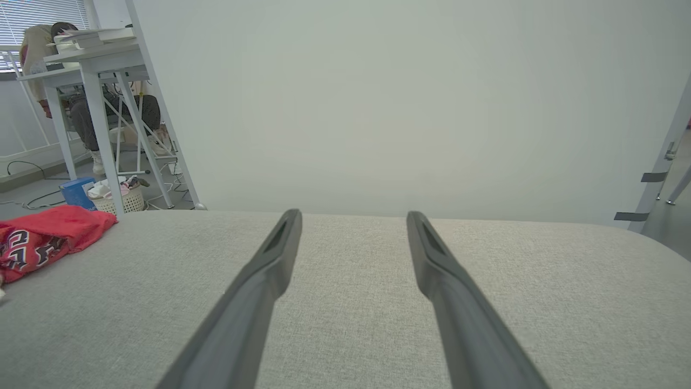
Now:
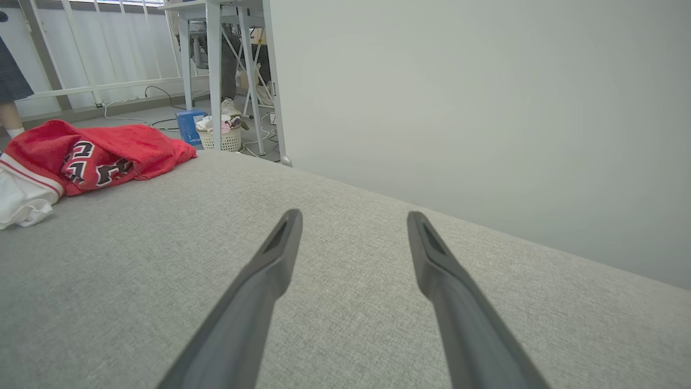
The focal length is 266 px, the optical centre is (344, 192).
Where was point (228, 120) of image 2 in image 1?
[123, 180]
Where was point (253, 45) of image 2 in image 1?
[136, 98]
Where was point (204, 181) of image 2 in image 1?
[137, 238]
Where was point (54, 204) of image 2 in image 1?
[3, 290]
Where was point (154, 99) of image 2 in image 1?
[21, 175]
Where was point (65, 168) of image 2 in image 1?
[4, 258]
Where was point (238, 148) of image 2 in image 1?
[142, 206]
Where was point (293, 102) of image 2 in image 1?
[197, 155]
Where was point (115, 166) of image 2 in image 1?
[50, 245]
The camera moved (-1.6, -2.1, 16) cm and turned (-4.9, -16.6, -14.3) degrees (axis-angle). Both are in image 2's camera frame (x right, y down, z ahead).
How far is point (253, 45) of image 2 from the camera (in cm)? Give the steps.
In image 1: (136, 98)
Lens distortion: small
Without the rotation = (136, 98) rotated by (4.9, 16.6, 14.3) degrees = (261, 53)
Disparity in x = 261 - 253 = 8 px, too small to triangulate
Estimated depth ≈ 228.3 cm
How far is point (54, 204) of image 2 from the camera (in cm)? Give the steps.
In image 1: (3, 290)
Lens distortion: too large to triangulate
Estimated depth ≈ 34.1 cm
